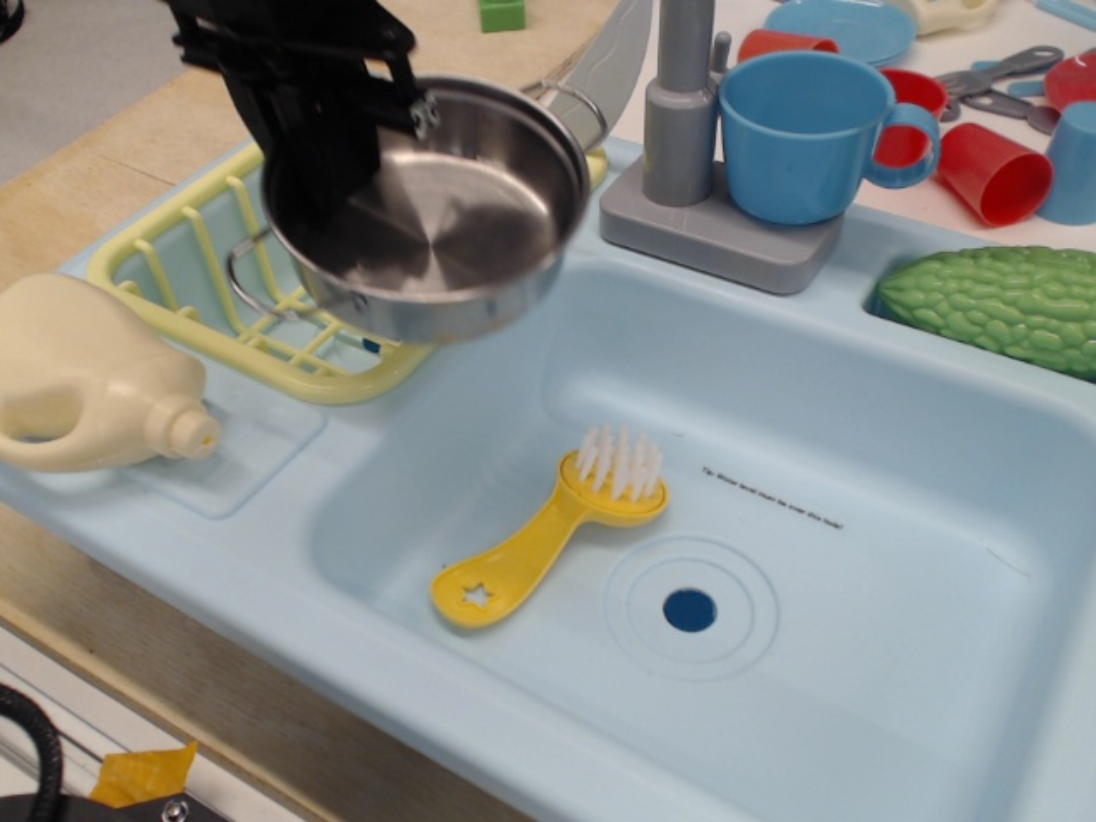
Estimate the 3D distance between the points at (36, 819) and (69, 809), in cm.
0.8
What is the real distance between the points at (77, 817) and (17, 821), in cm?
1.5
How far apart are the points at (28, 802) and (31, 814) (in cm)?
0.4
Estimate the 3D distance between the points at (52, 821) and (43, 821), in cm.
0.2
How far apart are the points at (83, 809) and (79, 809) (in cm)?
0.1
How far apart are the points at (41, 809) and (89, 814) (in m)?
0.013
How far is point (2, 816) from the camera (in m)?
0.263
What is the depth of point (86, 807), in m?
0.264
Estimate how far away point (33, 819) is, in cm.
26.2
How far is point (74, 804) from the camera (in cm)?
26.5
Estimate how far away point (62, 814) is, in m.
0.263
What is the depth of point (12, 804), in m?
0.265
